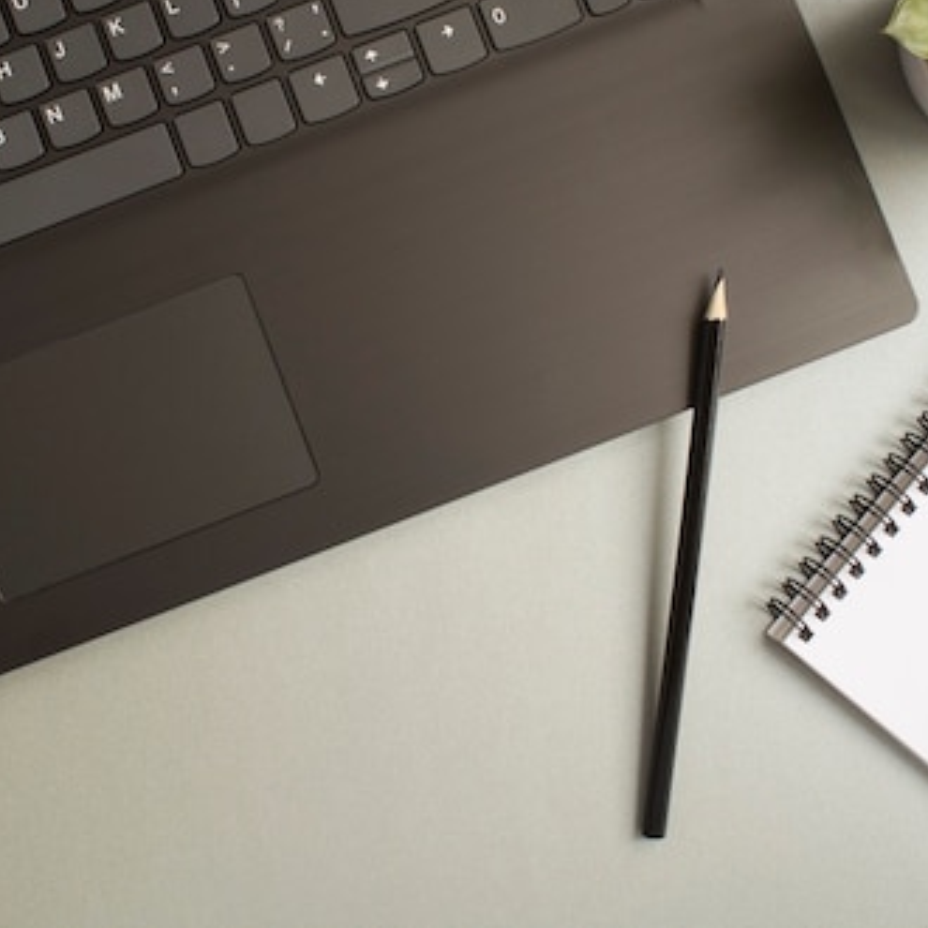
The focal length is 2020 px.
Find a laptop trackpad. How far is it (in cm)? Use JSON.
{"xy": [122, 437], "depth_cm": 62.2}
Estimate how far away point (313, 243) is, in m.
0.62
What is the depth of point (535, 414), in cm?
62.1
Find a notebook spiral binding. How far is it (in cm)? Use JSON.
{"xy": [923, 456], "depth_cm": 63.1}
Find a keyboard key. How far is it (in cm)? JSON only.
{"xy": [35, 201], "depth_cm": 62.0}
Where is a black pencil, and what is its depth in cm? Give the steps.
Location: (684, 566)
Opposite edges: (656, 836), (718, 274)
Size in the image = sqrt((718 - 656)**2 + (836 - 274)**2) = 565 px
Actual size ~ 17.5 cm
Distance from the camera = focal length * actual size / size in the image = 2020 * 17.5 / 565 = 62.6 cm
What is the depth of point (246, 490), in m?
0.62
